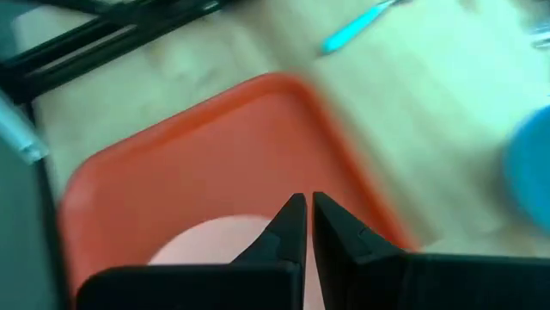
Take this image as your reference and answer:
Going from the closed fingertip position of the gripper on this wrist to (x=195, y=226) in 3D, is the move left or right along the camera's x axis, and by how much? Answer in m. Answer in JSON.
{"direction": "left", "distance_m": 0.113}

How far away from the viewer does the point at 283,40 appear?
41.6 cm

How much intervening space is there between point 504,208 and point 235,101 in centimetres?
35.1

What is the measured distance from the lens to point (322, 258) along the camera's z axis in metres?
0.083

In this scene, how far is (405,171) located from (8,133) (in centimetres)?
52.6

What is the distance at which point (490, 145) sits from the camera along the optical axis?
0.338m

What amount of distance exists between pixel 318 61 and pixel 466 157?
228 millimetres

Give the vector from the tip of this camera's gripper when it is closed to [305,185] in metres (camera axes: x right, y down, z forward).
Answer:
(0.021, 0.019, 0.234)

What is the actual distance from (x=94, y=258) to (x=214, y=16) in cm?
38.3

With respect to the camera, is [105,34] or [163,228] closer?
[163,228]

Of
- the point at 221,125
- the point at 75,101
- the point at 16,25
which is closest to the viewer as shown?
the point at 221,125

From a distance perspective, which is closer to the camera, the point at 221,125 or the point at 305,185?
the point at 305,185

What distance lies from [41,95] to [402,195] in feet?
1.784

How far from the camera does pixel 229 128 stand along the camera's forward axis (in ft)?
1.235

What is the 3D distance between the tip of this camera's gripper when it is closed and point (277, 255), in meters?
0.050

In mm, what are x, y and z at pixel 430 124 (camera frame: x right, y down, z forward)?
(193, -39, 355)

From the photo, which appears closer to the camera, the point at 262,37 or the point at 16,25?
the point at 262,37

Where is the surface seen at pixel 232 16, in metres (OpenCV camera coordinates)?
(-0.076, -0.220, 0.440)

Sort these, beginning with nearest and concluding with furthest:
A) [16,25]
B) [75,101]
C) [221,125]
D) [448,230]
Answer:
[448,230] < [221,125] < [75,101] < [16,25]

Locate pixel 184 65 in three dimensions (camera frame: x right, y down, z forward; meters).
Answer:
(-0.145, -0.135, 0.419)

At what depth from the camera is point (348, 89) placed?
15.00 inches

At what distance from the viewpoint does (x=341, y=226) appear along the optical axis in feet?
0.244

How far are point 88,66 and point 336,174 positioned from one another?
0.412 metres

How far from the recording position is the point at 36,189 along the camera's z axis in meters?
0.377

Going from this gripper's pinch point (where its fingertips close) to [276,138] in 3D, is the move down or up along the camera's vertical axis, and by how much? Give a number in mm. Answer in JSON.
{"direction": "up", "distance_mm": 41}

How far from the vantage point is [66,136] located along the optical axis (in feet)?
1.312

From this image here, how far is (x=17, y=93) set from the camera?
0.408 m
